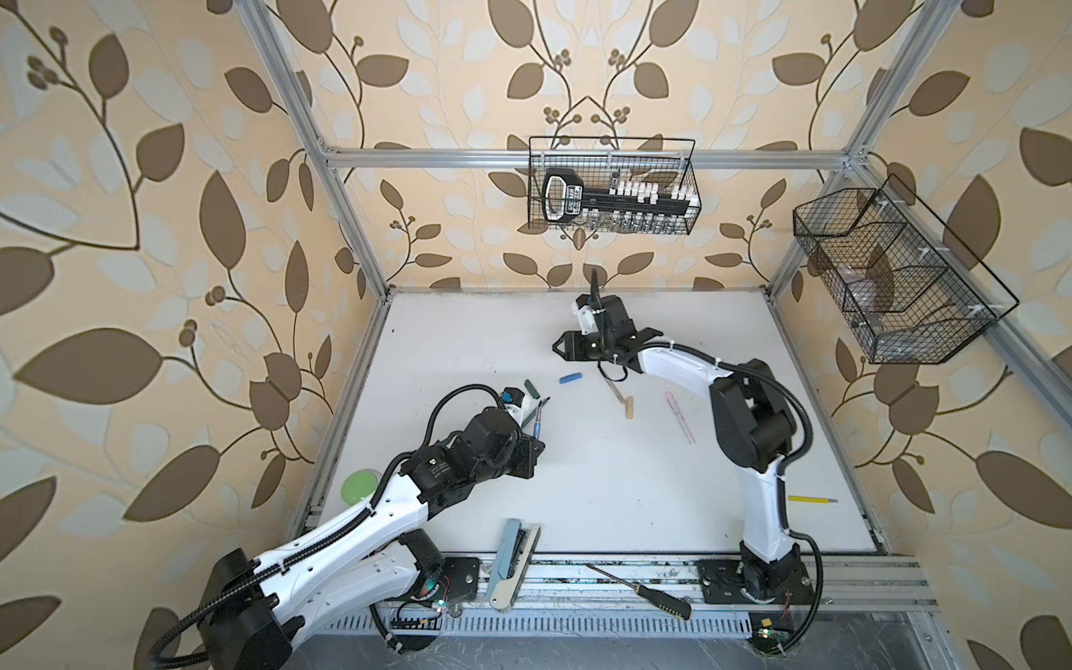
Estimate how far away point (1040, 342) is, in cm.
58.0
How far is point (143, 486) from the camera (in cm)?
55.3
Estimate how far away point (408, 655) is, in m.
0.681
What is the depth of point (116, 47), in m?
0.523
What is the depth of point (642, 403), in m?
0.983
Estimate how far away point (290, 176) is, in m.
0.857
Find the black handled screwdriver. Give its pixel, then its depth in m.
(674, 606), 0.706 m
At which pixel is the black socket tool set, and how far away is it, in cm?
(564, 196), 84.8 cm
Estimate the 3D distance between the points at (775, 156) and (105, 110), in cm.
113.1
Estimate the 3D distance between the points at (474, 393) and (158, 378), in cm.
44.2
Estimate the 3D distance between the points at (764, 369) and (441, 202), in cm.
83.5
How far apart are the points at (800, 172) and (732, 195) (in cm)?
15.4
